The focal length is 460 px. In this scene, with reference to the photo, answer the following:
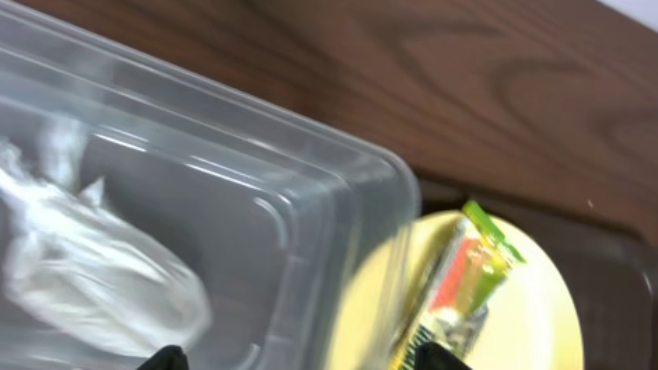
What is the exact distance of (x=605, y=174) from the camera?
372 mm

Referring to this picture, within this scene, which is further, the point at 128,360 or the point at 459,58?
the point at 459,58

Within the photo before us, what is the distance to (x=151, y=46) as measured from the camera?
0.246 meters

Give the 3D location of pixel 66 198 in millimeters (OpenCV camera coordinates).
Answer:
(-126, 6, 208)

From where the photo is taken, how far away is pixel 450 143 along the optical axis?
316 mm

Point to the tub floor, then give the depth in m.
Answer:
(266, 220), 0.257 m

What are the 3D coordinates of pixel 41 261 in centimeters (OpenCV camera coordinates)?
(-13.2, 3.5, 19.7)

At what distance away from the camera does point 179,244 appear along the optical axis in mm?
236

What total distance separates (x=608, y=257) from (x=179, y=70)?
33.7 centimetres

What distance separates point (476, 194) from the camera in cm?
31.9

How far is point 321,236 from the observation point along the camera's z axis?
10.45 inches

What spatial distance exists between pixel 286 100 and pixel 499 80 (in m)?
0.164

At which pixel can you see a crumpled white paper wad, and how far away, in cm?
(84, 265), 20.0 cm

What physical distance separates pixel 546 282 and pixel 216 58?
0.832 feet

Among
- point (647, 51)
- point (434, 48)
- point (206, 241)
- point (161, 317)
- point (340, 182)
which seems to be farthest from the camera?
point (647, 51)

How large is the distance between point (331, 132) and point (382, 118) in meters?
0.040

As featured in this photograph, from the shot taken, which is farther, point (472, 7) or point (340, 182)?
point (472, 7)

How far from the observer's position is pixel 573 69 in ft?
1.224

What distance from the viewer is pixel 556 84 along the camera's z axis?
0.363 meters
